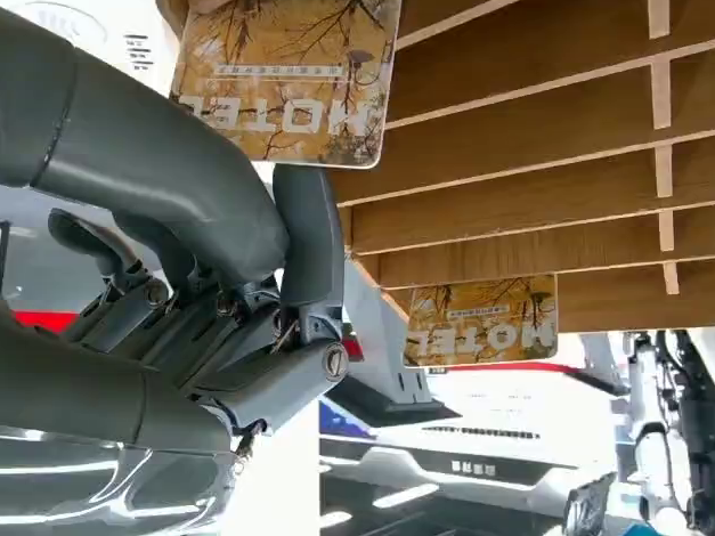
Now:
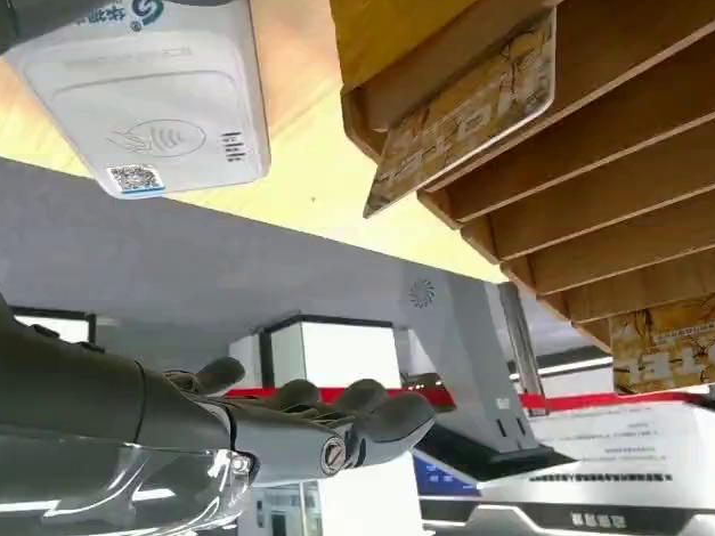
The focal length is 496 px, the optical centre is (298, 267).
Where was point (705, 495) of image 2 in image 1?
[563, 453]
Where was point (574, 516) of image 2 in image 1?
[453, 463]
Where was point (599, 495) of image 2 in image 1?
[477, 447]
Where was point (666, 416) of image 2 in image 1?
[545, 384]
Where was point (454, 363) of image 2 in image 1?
[368, 317]
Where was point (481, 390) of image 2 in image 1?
[389, 345]
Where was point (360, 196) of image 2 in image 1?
hidden
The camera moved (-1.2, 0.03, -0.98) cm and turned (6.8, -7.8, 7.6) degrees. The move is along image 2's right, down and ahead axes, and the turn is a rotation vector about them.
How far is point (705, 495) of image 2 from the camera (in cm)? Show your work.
Match in image 1: (563, 453)
Lens distortion: small
With the camera's turn undone = (563, 453) rotated by (-6.8, 7.8, -7.6) degrees = (706, 497)
Disparity in y = 497 - 495 = 2 px, too small to triangulate
Estimated depth ≈ 571.4 cm
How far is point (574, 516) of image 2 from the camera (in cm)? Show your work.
Match in image 1: (453, 463)
Lens distortion: small
With the camera's turn undone = (453, 463) rotated by (-6.8, 7.8, -7.6) degrees = (575, 519)
Disparity in y = 519 - 516 = 3 px, too small to triangulate
Estimated depth ≈ 667.8 cm
